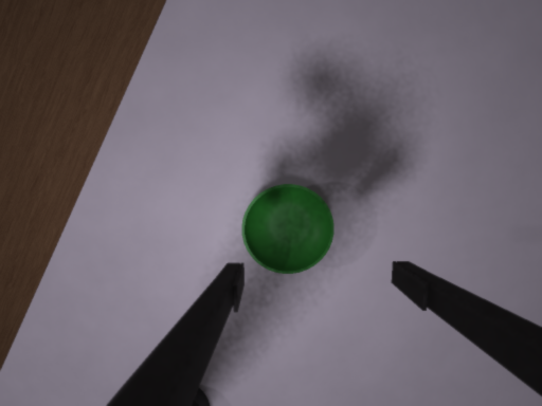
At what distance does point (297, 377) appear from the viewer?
11.31 inches

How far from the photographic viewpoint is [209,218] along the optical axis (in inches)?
10.21

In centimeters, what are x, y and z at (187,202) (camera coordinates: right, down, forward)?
(-9.9, -0.1, 25.7)

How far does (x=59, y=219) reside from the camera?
89.2 cm

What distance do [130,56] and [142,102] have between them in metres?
0.802

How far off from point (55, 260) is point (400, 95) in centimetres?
45.3

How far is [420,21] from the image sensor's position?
0.228 m

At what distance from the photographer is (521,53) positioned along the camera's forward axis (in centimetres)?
23.1

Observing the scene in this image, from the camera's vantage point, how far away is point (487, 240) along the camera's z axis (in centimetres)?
25.9

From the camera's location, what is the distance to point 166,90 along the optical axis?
240mm

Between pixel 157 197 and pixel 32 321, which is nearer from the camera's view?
pixel 157 197

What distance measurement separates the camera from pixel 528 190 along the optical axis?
0.251m

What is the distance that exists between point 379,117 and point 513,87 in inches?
5.78

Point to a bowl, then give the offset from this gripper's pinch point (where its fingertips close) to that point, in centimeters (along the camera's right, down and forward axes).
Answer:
[288, 228], offset (-0.8, -1.2, 12.3)

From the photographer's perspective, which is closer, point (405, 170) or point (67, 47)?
point (405, 170)

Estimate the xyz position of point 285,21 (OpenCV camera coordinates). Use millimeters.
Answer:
(15, -193, 230)

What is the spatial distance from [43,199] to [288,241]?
113.3 cm

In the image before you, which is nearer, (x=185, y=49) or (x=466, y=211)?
(x=185, y=49)
